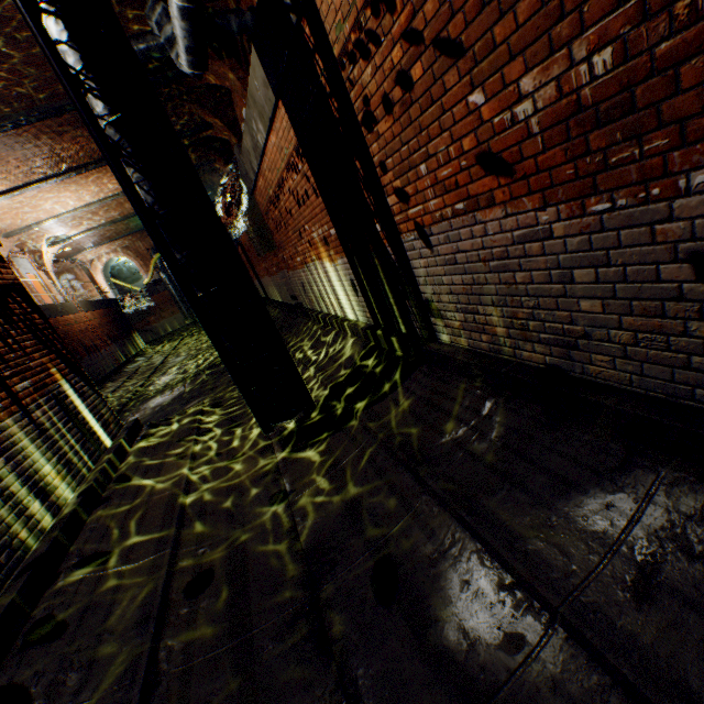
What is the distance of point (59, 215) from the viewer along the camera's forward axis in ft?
63.6

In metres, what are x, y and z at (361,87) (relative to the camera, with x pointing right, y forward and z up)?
(0.08, 3.17, 2.38)

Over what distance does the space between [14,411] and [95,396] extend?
2038 millimetres

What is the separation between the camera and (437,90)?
7.96 feet

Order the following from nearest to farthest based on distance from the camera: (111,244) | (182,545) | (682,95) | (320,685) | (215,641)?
1. (682,95)
2. (320,685)
3. (215,641)
4. (182,545)
5. (111,244)

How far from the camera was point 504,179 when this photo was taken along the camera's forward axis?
229 cm

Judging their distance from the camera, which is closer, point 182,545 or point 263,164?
point 182,545

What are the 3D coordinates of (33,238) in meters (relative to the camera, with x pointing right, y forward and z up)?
(-19.89, 21.98, 7.11)

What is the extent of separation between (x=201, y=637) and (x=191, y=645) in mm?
75

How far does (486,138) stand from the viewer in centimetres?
225

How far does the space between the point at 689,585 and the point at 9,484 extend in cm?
551

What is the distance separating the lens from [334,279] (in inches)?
269

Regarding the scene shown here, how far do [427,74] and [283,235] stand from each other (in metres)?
7.15

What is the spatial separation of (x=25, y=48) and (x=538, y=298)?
1406cm

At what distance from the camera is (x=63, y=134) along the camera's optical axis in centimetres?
1334

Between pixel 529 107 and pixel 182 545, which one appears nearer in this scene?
pixel 529 107

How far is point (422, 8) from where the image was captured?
2215mm

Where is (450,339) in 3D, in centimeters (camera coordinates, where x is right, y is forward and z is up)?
(110, 392, 14)

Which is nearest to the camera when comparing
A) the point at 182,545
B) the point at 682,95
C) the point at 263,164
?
the point at 682,95

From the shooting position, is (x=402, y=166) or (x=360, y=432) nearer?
(x=402, y=166)

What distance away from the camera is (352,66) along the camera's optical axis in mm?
3137

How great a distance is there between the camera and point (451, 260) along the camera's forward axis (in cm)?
320

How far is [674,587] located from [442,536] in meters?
1.30
